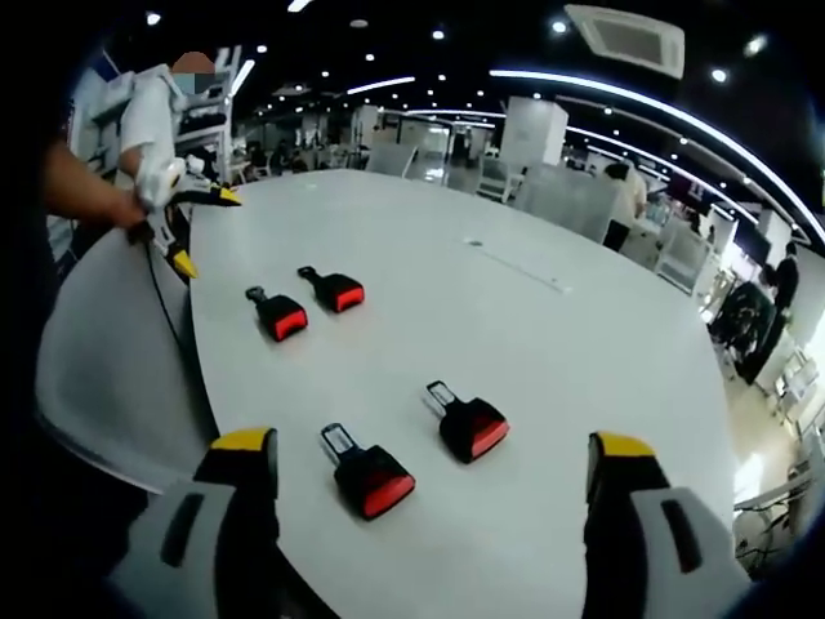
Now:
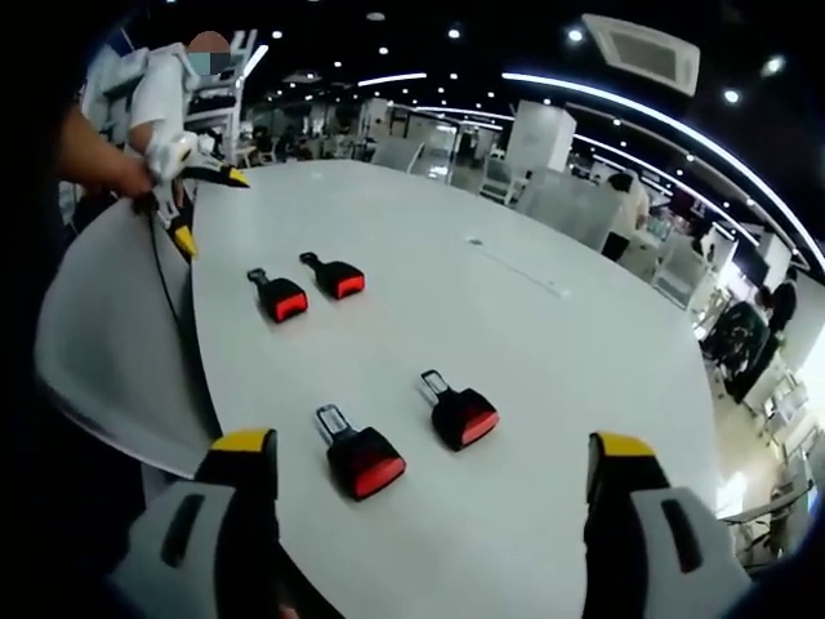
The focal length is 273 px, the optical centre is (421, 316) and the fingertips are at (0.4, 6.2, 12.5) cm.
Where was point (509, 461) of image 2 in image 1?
[520, 470]
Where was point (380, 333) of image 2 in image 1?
[382, 345]
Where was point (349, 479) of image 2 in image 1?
[359, 499]
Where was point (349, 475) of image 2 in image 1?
[358, 495]
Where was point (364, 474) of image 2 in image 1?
[373, 494]
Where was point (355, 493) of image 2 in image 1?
[364, 513]
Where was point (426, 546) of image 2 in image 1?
[439, 561]
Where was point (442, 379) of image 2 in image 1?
[449, 390]
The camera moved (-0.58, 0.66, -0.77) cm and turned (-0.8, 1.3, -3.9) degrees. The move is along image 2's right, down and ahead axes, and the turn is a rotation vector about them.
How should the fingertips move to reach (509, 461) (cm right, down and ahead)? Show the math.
In image 1: (520, 470)
Lens distortion: too large to triangulate
Estimated depth ≈ 21.7 cm
Right of the camera ≈ 8.1 cm
Down from the camera ≈ 13.3 cm
From the fingertips = (right, down, depth) − fingertips = (8.1, 13.3, 21.7) − (0.4, 6.2, 12.5) = (7.7, 7.1, 9.2) cm
Would closing now pinch that exact spot? no
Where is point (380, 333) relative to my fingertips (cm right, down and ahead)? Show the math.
In image 1: (382, 345)
Lens distortion: small
Corrected for the turn = (382, 345) rotated by (0.8, -1.3, 3.9) degrees = (374, 338)
Parallax in x = 374 − 380 = -6 px, too small to triangulate
Estimated depth ≈ 32.8 cm
Right of the camera = (x − centre x) × depth ÷ focal length = (380 − 421) × 32.8 ÷ 273 = -4.9 cm
Down from the camera = (y − centre y) × depth ÷ focal length = (333 − 316) × 32.8 ÷ 273 = 2.0 cm
From the fingertips = (right, down, depth) − fingertips = (-4.9, 2.0, 32.8) − (0.4, 6.2, 12.5) = (-5.3, -4.2, 20.3) cm
Would closing now pinch that exact spot? no
